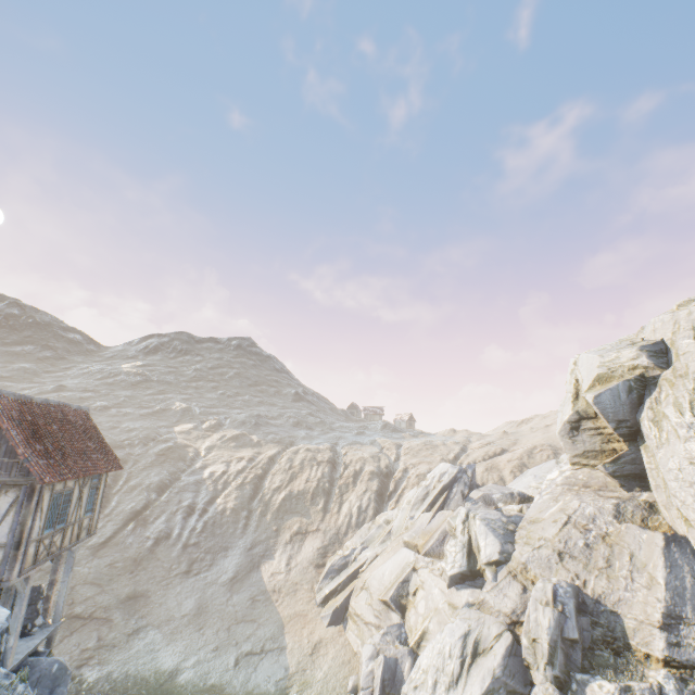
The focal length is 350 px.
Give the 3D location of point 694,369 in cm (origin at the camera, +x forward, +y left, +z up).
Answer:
(1720, -1718, -110)

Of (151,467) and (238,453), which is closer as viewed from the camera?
(151,467)

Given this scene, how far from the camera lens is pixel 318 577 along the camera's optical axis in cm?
3058

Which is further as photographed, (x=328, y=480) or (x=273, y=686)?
(x=328, y=480)

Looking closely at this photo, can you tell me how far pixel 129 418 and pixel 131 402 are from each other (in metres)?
10.5

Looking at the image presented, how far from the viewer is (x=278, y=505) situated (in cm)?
4056

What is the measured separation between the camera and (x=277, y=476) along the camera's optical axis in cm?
4678

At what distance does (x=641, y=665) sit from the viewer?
13.8m

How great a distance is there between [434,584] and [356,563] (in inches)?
369

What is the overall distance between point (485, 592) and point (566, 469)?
425 inches

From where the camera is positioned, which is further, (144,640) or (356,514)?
(356,514)

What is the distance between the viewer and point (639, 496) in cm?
1939

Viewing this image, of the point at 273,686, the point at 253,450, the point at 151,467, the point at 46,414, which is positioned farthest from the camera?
the point at 253,450

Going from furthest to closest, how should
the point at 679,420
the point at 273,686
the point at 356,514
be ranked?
the point at 356,514 > the point at 273,686 > the point at 679,420

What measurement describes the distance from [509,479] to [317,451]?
2752cm

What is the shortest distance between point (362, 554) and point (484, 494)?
12.3 m

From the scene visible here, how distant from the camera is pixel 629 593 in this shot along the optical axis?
15945 millimetres

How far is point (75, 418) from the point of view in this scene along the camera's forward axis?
1705 cm

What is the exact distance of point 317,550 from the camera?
34.0 meters

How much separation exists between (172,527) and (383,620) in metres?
23.5

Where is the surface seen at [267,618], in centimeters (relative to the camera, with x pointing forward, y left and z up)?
(2630, 604, -2050)

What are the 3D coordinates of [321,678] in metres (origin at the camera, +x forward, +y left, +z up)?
(20.94, 1.54, -19.92)

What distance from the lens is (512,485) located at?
34.1m
